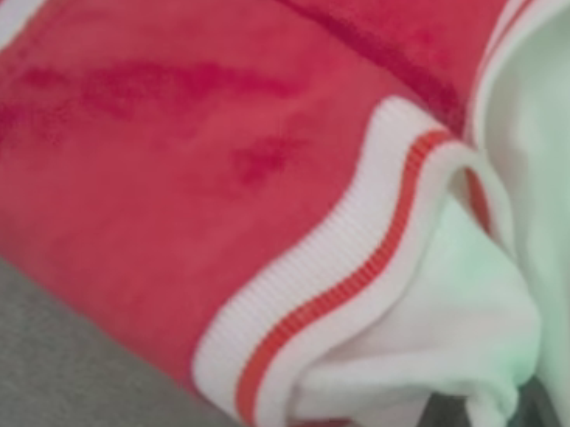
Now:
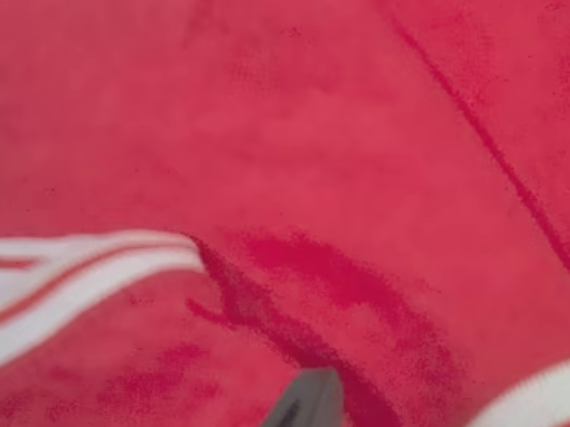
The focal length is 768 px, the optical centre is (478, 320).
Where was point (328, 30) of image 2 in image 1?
out of view
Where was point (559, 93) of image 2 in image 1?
out of view
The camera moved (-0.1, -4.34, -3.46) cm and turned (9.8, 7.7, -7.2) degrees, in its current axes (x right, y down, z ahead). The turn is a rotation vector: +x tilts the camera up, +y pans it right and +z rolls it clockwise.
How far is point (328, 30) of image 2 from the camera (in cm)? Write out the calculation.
Same point in image 1: out of view, so can't triangulate
Estimated depth ≈ 20.1 cm
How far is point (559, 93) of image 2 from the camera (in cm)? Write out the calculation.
Same point in image 1: out of view, so can't triangulate
Estimated depth ≈ 19.0 cm
